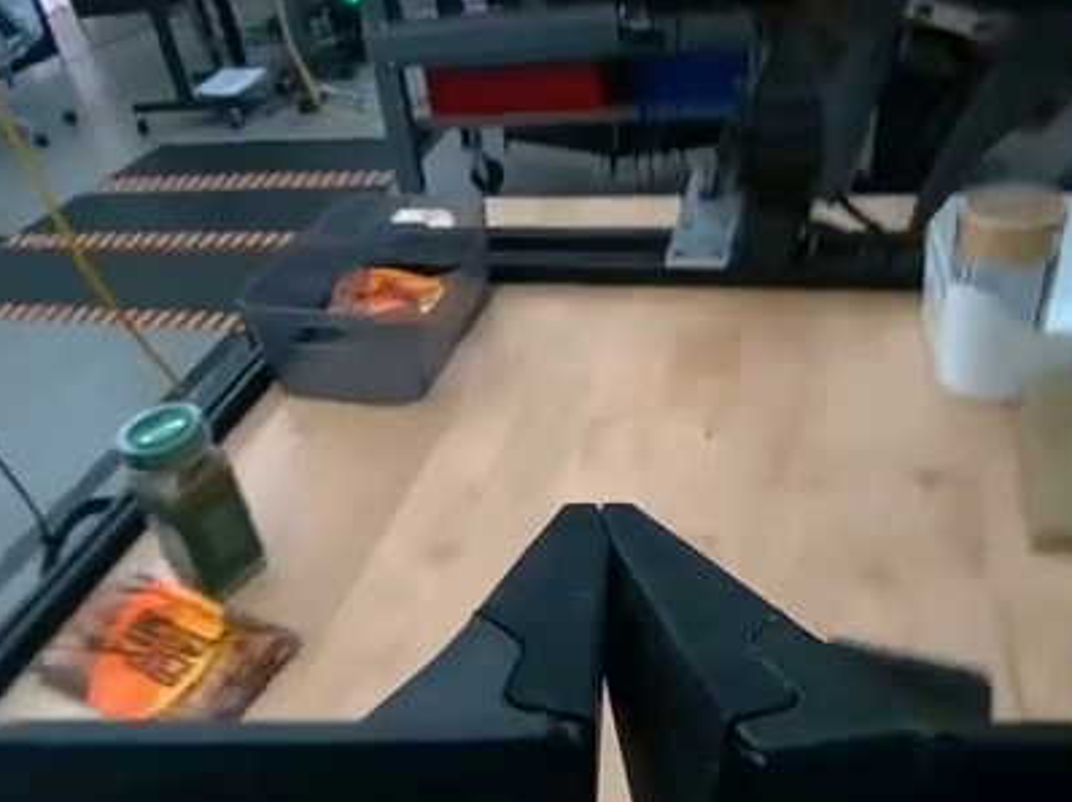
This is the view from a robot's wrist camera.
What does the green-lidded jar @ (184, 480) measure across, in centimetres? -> 5 centimetres.
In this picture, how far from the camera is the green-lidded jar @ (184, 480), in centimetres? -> 45 centimetres.
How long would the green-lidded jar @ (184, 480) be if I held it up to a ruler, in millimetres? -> 113 millimetres.
